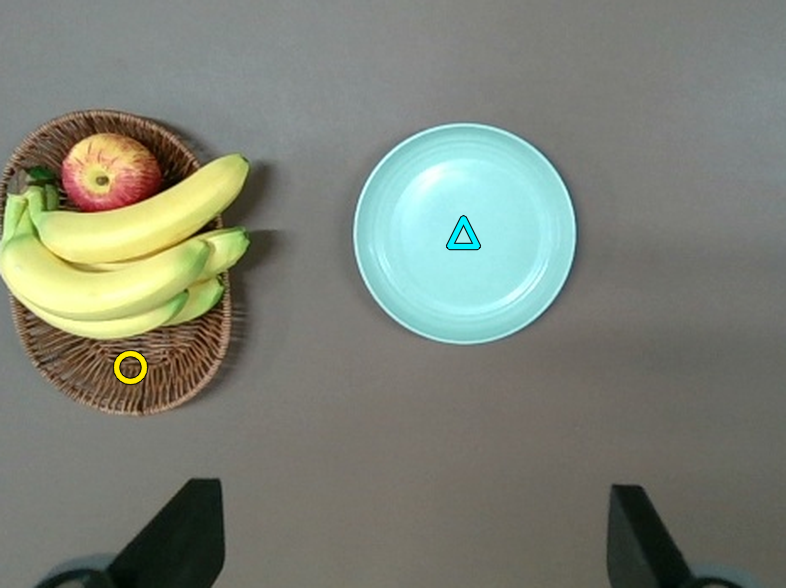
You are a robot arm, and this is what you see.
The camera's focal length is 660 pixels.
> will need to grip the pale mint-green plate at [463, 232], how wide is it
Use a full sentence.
The pale mint-green plate at [463, 232] is approximately 20.2cm in width.
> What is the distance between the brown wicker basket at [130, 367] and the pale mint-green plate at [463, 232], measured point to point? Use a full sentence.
The distance from the brown wicker basket at [130, 367] to the pale mint-green plate at [463, 232] is 34.7cm.
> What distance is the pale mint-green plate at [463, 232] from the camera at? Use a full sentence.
The distance between the lens and the pale mint-green plate at [463, 232] is 61.0cm.
